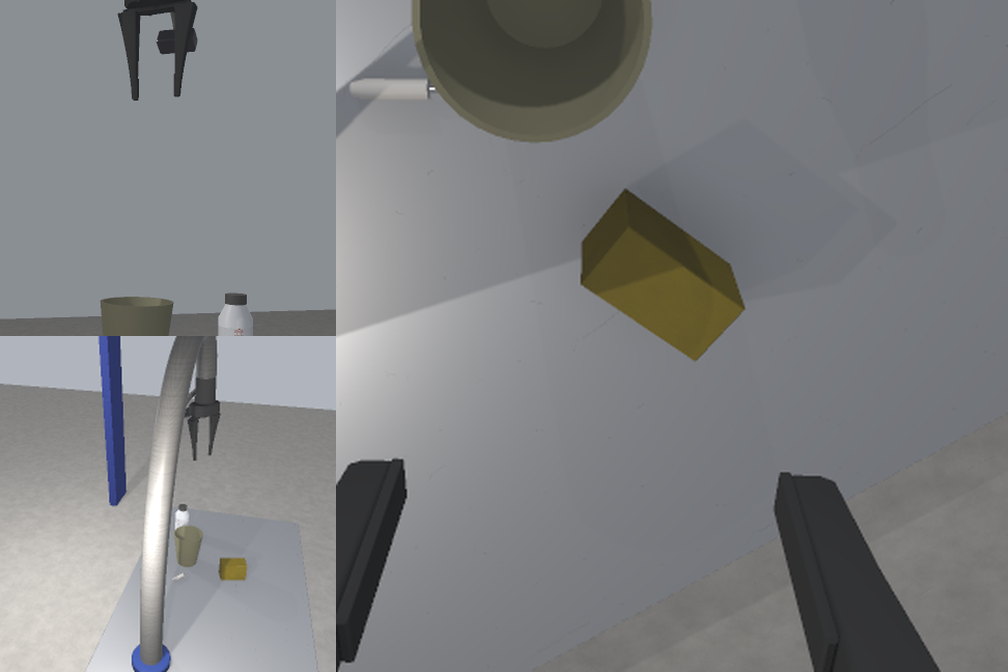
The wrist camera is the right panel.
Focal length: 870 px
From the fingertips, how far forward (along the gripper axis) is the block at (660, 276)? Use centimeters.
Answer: About 30.1 cm.
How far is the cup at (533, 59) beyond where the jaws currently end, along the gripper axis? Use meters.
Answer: About 0.331 m.
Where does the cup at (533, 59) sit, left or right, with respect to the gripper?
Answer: Left.
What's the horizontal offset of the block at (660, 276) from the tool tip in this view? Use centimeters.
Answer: 2.9 cm right.
